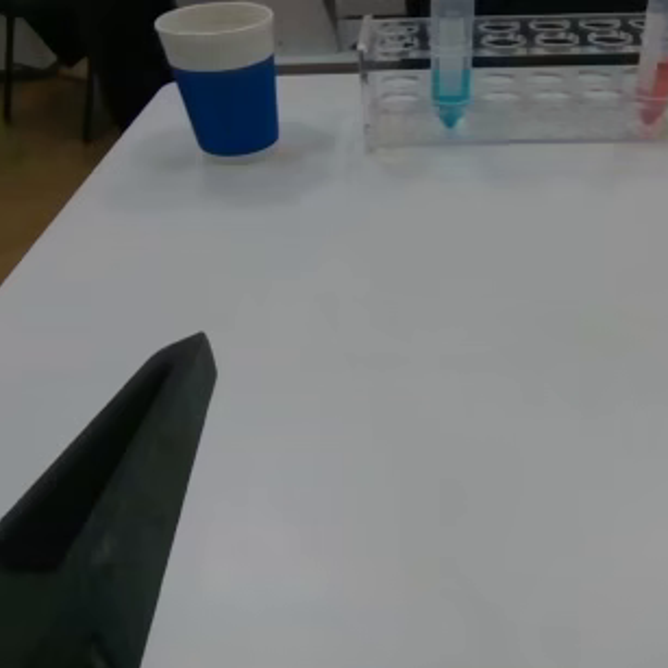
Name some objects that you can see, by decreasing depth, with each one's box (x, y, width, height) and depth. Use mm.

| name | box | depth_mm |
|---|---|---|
| test tube with blue liquid | [429, 0, 45, 131] | 464 |
| blue and white paper cup | [154, 2, 125, 157] | 443 |

